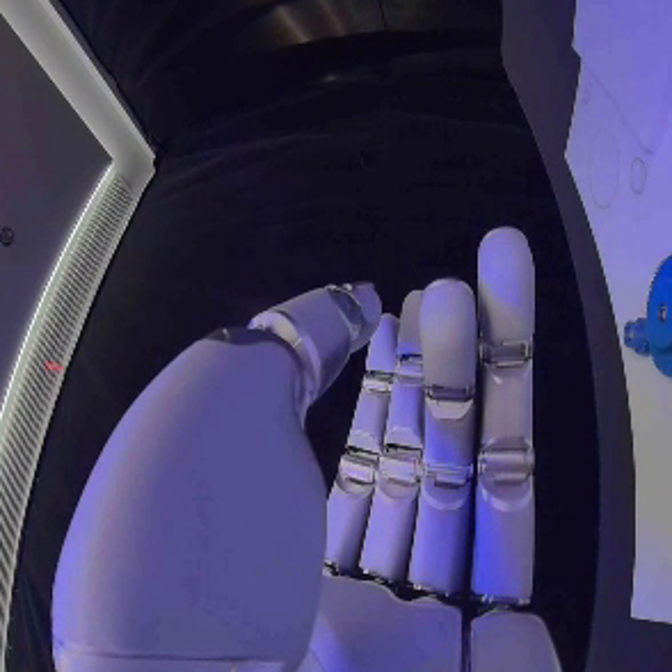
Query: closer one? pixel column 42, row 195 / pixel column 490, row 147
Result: Looking at pixel column 42, row 195 and pixel column 490, row 147, the camera sits closer to pixel column 490, row 147.
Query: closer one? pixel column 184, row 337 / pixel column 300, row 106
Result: Looking at pixel column 184, row 337 and pixel column 300, row 106, the camera sits closer to pixel column 184, row 337.
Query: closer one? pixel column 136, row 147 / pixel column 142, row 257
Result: Looking at pixel column 136, row 147 and pixel column 142, row 257, the camera sits closer to pixel column 142, row 257.
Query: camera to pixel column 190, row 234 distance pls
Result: The range from the camera to pixel column 190, row 234 is 1022 millimetres.
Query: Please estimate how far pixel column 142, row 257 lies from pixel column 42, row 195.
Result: A string stretched from pixel column 142, row 257 to pixel column 42, row 195 would measure 741 millimetres.
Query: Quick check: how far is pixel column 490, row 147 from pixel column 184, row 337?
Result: Measured point to point, pixel column 490, row 147 and pixel column 184, row 337 are 949 millimetres apart.
